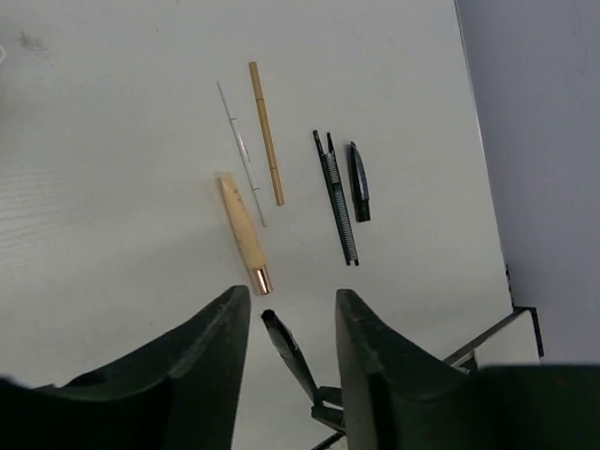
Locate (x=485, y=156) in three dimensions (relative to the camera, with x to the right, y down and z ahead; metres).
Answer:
(0.329, -0.121, 0.791)

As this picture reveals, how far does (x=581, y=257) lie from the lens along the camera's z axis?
2.303 feet

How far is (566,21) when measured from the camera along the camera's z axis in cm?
65.5

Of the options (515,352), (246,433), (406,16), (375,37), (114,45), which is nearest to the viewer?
(114,45)

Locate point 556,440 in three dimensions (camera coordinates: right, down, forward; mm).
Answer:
(18, 15, 30)

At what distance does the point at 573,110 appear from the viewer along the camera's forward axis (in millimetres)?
672

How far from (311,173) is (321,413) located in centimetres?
33.8

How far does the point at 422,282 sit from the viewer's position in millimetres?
612

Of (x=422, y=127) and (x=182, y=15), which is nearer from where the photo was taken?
(x=182, y=15)

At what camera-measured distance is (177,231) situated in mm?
414

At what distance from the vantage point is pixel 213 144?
444 mm

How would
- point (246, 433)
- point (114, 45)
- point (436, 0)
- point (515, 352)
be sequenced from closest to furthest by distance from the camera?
point (114, 45)
point (246, 433)
point (436, 0)
point (515, 352)

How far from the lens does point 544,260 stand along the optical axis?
748 millimetres

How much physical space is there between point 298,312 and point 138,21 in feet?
1.056

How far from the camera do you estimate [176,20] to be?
43.2 centimetres

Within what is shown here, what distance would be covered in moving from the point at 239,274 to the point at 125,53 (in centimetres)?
22.5

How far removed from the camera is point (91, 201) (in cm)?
37.3

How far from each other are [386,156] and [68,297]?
405 mm

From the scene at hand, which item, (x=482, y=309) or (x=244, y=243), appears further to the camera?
(x=482, y=309)

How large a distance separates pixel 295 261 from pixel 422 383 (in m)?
0.420

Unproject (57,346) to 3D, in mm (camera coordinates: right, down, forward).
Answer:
(-189, 95, 347)

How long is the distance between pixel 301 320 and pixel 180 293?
0.462 feet

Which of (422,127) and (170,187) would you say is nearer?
(170,187)
